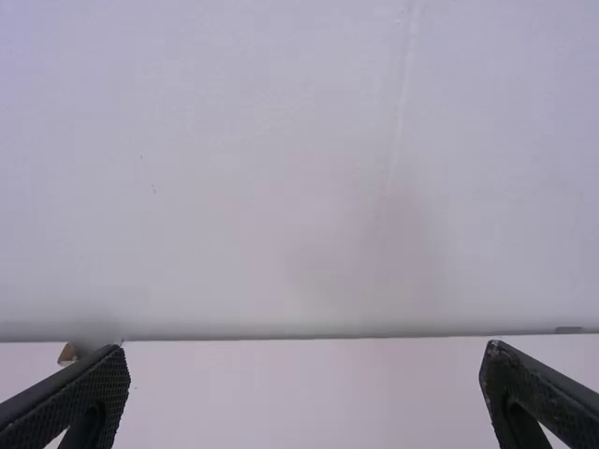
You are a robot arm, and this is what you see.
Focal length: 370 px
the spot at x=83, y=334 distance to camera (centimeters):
45.6
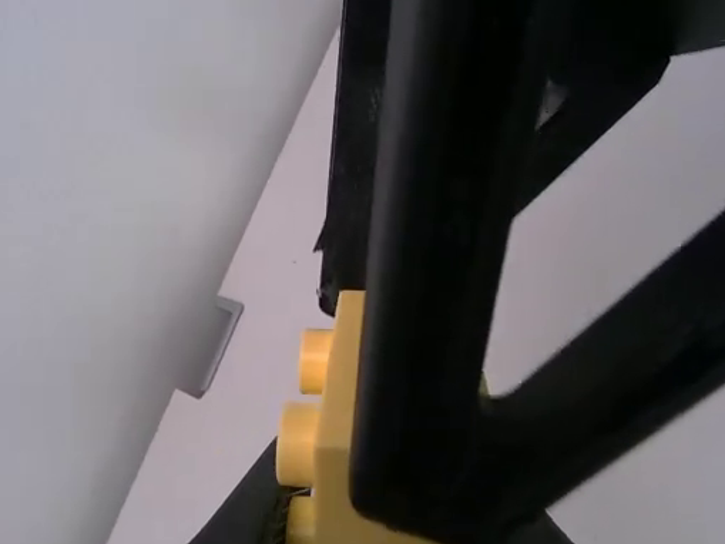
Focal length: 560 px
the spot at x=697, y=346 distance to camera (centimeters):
4.7
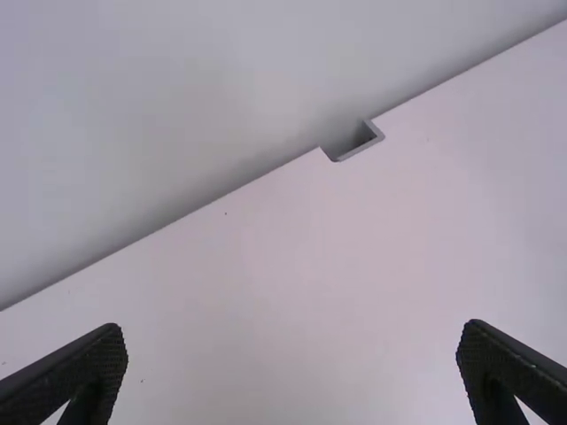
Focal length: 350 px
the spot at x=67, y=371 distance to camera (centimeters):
7.1
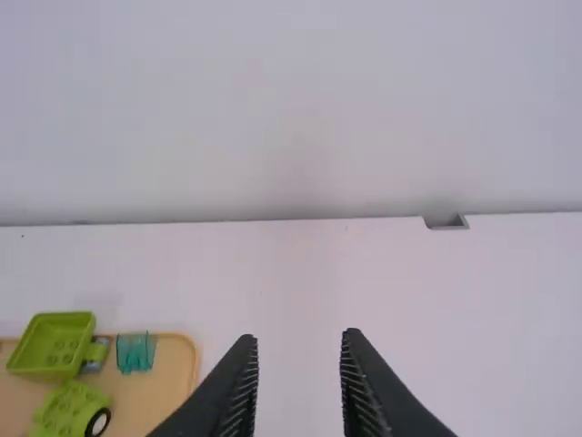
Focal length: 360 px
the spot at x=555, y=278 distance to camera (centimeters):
47.6
